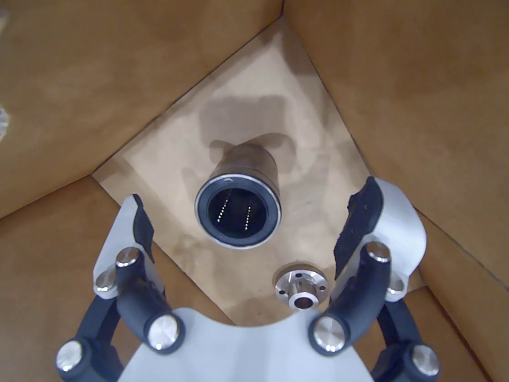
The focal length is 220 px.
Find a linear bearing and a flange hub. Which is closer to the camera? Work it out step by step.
Linear bearing: at (239, 211), depth ≈ 13.5 cm
Flange hub: at (300, 291), depth ≈ 20.9 cm
Depths: 13.5 < 20.9
Closer to the camera: linear bearing
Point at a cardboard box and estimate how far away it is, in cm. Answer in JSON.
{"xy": [403, 64], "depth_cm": 6.2}
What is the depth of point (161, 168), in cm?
19.2
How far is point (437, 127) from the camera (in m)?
0.064
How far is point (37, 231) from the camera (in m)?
0.144
